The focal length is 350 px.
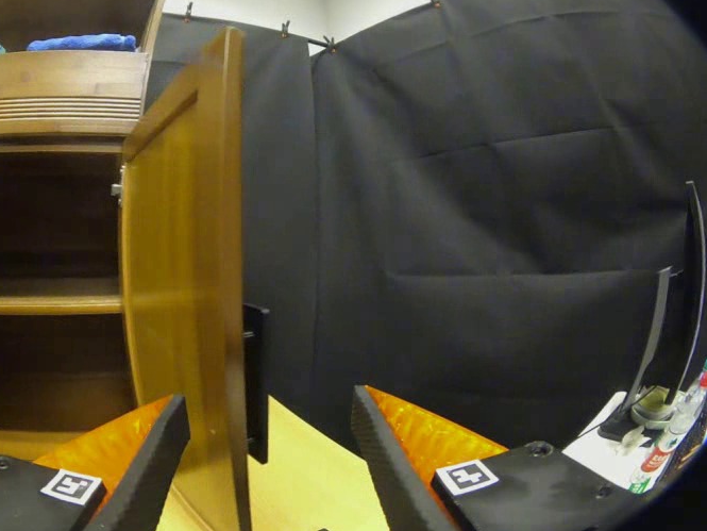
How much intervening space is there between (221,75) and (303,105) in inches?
46.57

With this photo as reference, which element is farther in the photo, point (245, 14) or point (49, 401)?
point (245, 14)

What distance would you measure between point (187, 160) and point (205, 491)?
0.987 ft

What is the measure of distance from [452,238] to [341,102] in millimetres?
724

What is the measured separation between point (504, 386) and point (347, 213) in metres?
0.794

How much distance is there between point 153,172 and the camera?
0.239 m

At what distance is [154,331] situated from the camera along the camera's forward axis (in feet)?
0.861

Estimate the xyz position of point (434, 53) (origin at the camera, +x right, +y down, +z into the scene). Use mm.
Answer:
(311, -735, 871)

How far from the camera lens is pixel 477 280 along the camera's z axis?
0.857 metres

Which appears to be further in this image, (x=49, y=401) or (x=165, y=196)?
(x=49, y=401)

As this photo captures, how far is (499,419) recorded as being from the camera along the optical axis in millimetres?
780

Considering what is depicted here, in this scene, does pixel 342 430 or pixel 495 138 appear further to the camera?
pixel 342 430

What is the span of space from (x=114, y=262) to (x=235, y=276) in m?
0.654

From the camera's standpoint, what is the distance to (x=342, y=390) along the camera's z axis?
45.24 inches

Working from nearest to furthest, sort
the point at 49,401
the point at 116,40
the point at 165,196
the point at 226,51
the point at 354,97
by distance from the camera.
1. the point at 226,51
2. the point at 165,196
3. the point at 116,40
4. the point at 49,401
5. the point at 354,97

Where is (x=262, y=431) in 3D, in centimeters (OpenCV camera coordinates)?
(-5.9, 14.0, 21.9)

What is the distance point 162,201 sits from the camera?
0.722 feet

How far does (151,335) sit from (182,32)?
3.977 ft

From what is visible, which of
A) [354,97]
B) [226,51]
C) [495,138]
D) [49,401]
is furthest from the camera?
[354,97]

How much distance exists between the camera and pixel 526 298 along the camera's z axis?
769 millimetres

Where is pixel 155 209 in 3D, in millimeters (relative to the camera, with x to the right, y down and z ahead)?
(-156, -52, 236)

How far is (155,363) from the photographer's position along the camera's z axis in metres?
0.273

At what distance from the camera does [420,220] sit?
3.191 feet
